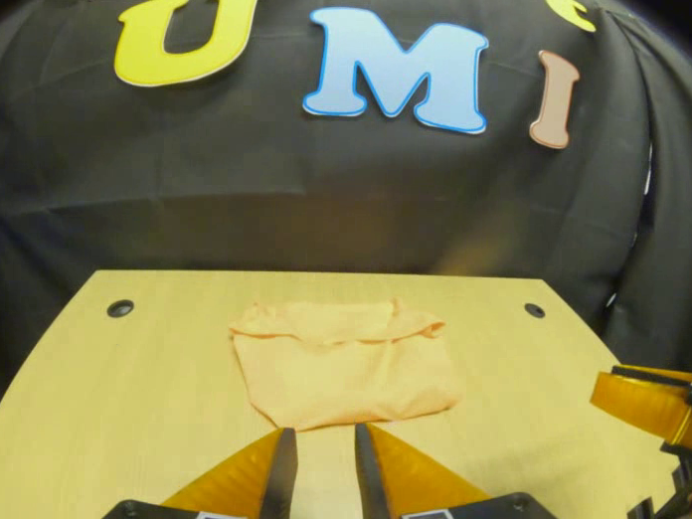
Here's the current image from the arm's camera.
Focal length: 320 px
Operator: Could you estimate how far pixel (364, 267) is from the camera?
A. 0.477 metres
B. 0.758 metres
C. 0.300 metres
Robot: B
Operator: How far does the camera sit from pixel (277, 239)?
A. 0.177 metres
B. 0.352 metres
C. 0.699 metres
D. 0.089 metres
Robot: C
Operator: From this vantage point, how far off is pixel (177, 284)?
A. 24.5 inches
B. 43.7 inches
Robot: A
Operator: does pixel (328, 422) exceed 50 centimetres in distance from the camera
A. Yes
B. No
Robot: B
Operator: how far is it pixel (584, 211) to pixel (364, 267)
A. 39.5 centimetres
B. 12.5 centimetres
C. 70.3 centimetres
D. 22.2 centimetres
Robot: C
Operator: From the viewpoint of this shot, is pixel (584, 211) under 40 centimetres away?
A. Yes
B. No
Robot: B
